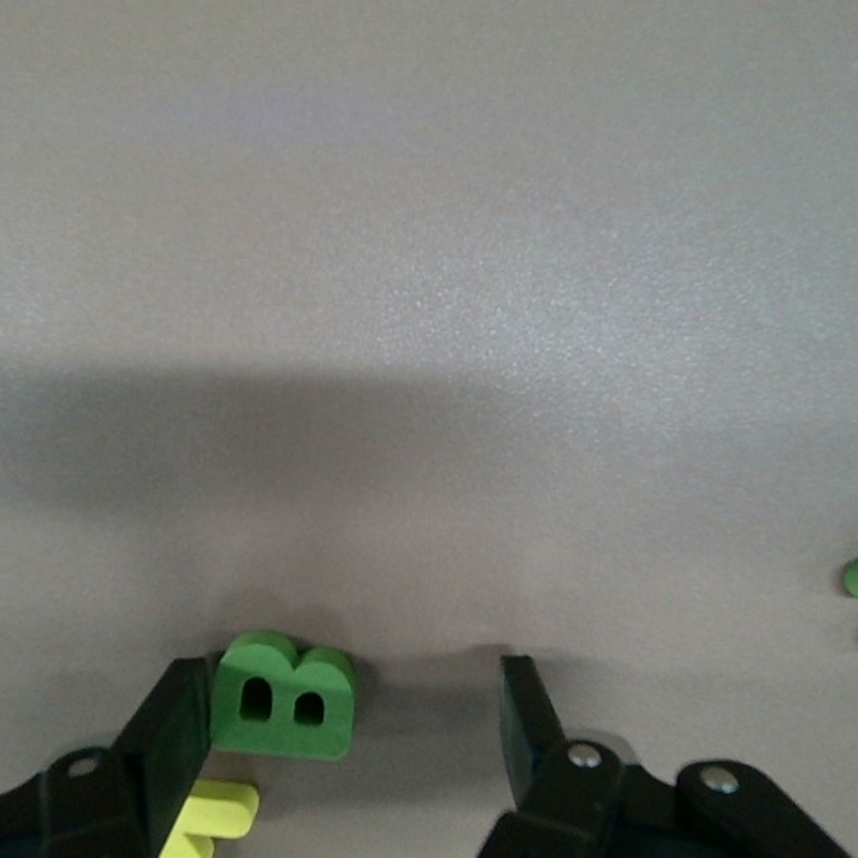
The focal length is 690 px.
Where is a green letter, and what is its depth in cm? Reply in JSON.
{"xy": [285, 694], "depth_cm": 15.0}
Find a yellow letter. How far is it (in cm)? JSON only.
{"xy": [211, 821], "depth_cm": 15.2}
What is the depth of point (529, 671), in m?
0.144
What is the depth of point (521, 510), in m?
0.153
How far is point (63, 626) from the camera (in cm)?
15.6
